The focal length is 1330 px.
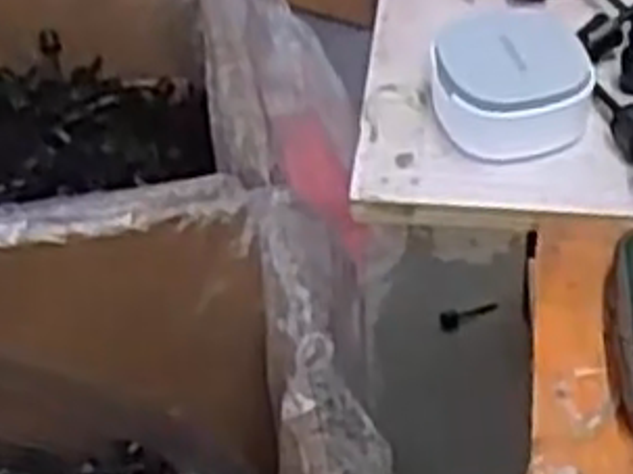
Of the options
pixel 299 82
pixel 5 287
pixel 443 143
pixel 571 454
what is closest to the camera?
pixel 571 454

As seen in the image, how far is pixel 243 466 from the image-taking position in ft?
3.066

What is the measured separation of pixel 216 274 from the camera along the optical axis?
0.837 meters

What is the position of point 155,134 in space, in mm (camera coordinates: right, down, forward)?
(-122, -80, 1061)

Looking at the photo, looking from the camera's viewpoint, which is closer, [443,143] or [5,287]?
[443,143]

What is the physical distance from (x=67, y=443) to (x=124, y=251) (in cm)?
18.1

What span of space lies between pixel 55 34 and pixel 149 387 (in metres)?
0.349

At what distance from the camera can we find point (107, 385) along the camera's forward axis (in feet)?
2.930

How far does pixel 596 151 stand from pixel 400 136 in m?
0.071

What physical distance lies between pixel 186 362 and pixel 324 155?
1.018ft

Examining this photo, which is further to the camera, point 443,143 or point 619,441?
point 443,143

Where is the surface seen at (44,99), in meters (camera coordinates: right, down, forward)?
(-0.204, -0.106, 1.060)

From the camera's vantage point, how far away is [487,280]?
1.383 metres

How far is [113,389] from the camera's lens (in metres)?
0.895

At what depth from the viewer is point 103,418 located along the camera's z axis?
0.921 meters

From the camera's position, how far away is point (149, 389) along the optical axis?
0.893m

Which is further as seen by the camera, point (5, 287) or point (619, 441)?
point (5, 287)

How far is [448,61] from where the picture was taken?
466 mm

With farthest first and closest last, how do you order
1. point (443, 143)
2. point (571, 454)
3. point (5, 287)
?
point (5, 287) → point (443, 143) → point (571, 454)

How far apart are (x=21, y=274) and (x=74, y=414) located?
13.2 cm

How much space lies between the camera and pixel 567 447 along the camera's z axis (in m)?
0.377

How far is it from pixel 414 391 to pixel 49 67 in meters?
0.461

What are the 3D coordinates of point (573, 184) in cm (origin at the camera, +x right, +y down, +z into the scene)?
(8.9, -1.8, 45.7)
